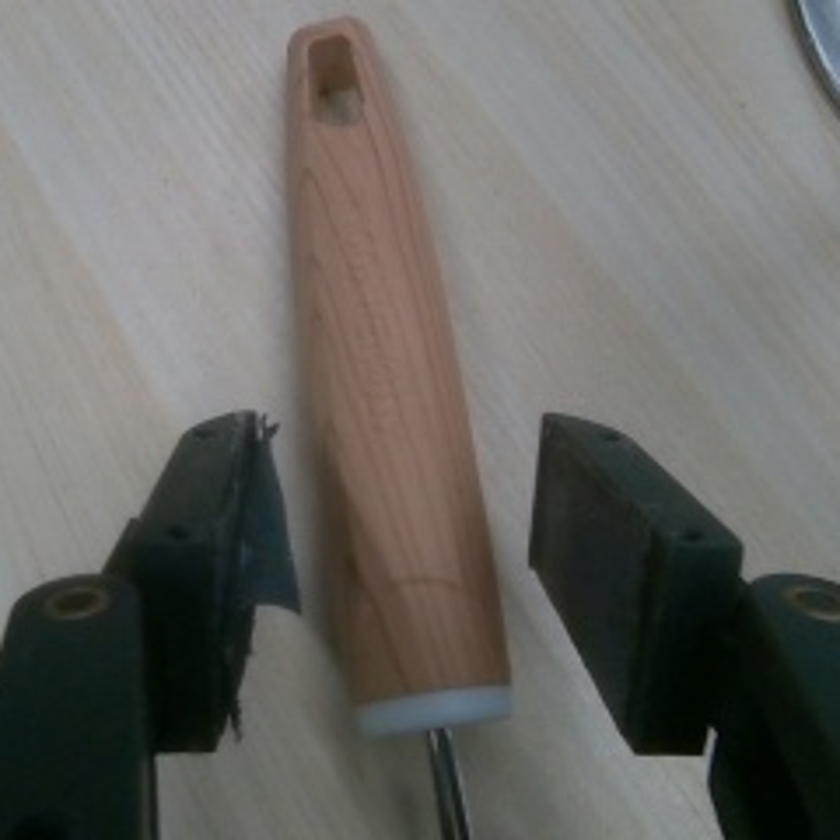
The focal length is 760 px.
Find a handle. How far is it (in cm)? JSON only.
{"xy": [418, 621], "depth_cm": 9.9}
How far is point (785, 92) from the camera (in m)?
0.151
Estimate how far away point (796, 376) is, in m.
0.135
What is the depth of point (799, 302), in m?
0.139
